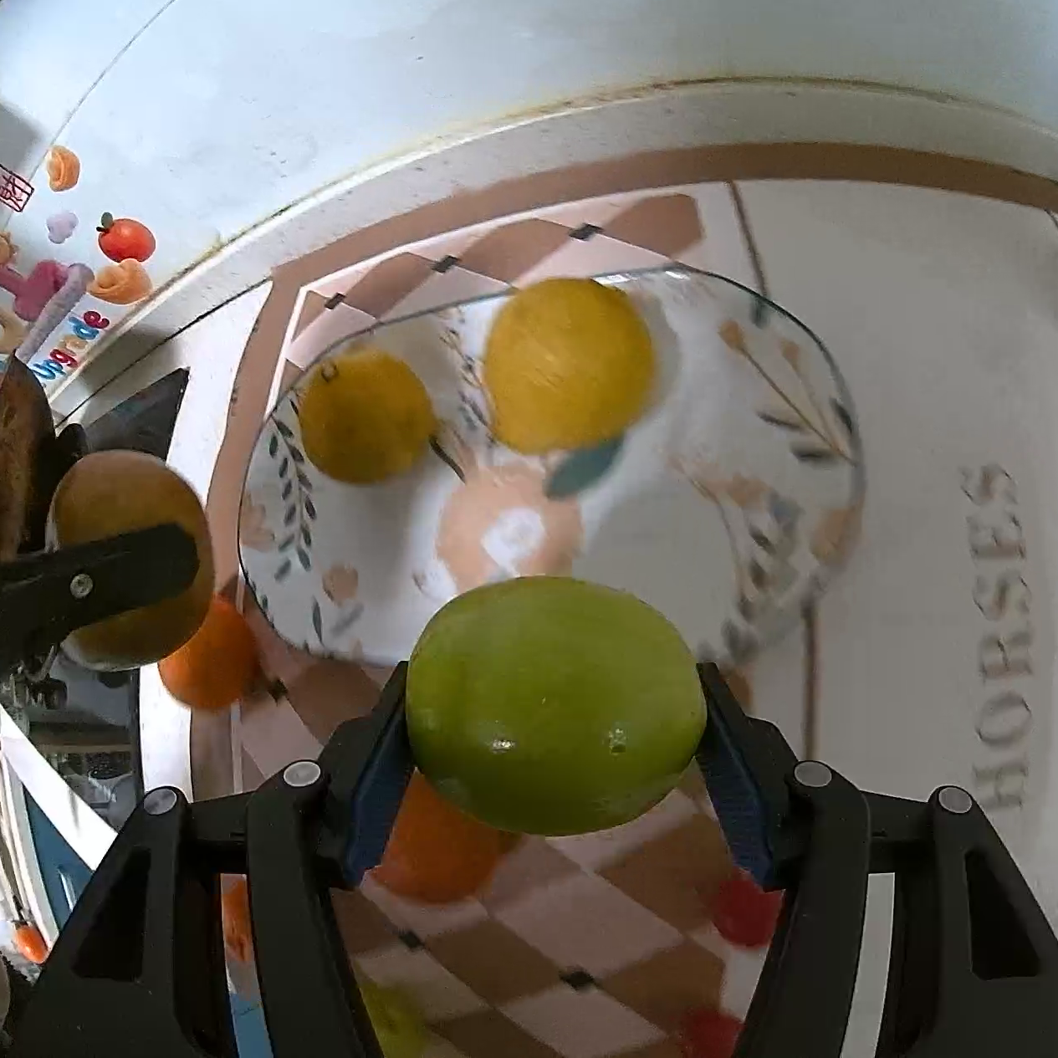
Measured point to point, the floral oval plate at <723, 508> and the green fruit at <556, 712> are 12cm apart.
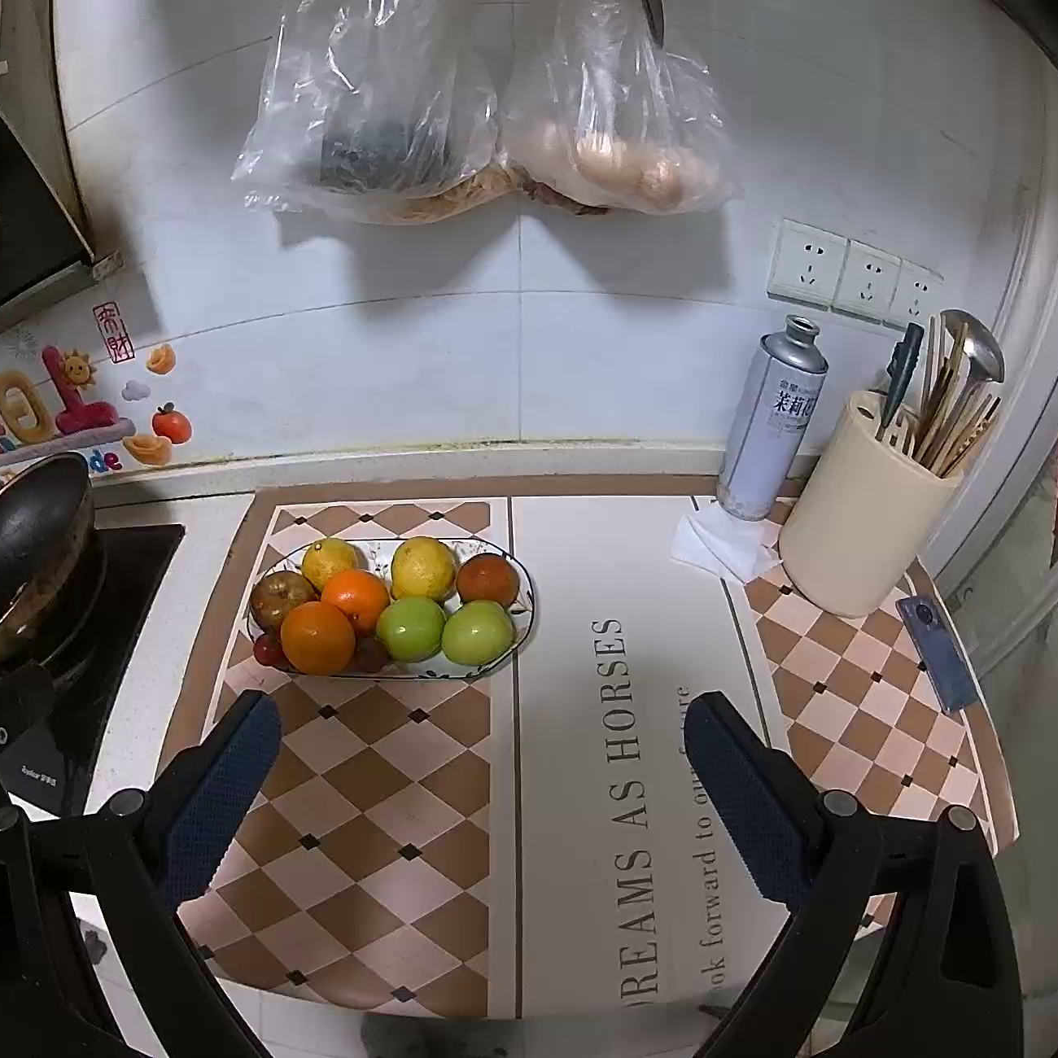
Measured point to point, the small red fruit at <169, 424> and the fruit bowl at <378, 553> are 35cm apart.
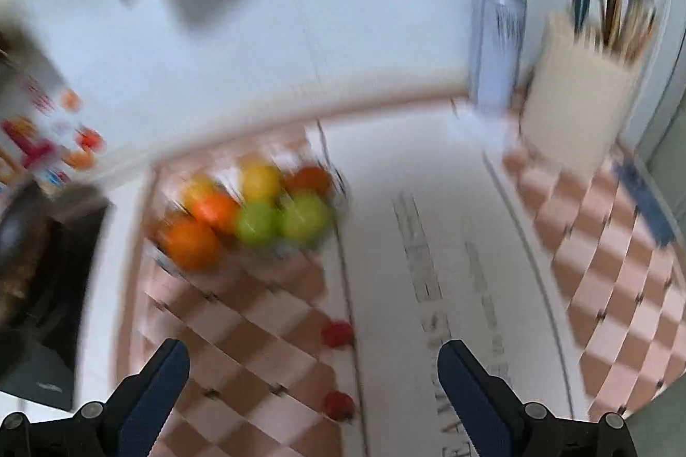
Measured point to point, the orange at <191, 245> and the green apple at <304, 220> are 13cm apart.
